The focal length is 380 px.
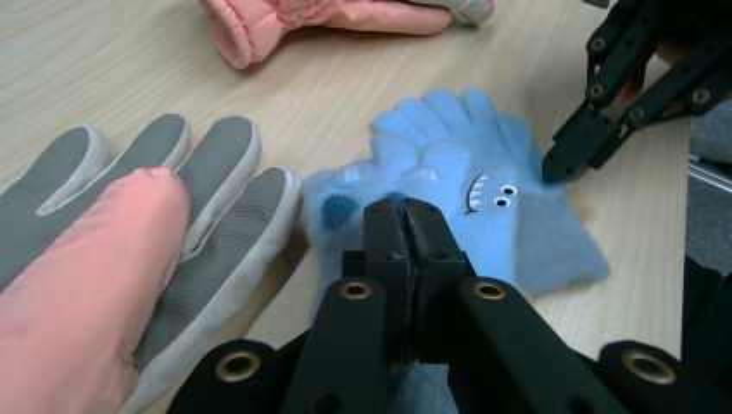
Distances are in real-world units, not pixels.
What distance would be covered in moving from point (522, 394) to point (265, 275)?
0.430ft

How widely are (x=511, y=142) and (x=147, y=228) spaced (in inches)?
7.17

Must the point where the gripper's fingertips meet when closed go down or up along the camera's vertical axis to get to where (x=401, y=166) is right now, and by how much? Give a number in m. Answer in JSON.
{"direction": "up", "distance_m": 0.024}

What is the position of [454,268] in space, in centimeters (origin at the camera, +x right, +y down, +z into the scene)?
(1.9, 1.3, 7.9)

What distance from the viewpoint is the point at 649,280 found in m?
0.179

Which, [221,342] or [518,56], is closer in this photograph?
[221,342]

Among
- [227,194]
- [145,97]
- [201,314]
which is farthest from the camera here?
[145,97]

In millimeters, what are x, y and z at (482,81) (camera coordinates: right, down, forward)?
(79, -83, 250)

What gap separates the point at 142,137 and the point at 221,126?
3.6 cm

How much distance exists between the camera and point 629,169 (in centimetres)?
21.7

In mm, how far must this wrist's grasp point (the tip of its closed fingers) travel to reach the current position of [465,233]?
54

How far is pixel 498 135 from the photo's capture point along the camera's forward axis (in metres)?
0.211

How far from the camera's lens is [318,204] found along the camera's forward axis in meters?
0.132

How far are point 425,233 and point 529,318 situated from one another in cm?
3.2

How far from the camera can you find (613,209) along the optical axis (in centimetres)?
20.1

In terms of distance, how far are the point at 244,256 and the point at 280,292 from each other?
2.6cm

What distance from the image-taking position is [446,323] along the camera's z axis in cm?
7.9

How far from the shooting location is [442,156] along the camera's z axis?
0.590 ft

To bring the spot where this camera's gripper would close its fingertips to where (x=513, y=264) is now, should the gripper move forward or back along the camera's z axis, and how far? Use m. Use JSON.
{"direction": "forward", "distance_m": 0.043}

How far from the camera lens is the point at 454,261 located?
7.9 cm

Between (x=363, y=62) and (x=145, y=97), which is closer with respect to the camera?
(x=145, y=97)

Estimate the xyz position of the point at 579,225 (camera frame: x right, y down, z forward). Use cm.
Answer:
(10.3, 0.9, 17.8)

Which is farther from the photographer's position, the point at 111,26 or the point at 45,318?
the point at 111,26

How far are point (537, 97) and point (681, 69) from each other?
0.309 feet

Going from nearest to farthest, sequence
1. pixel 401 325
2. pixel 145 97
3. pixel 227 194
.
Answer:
pixel 401 325 < pixel 227 194 < pixel 145 97

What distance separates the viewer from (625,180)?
213 millimetres

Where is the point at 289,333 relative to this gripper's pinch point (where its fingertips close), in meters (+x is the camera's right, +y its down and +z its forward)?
(-0.041, 0.045, 0.038)
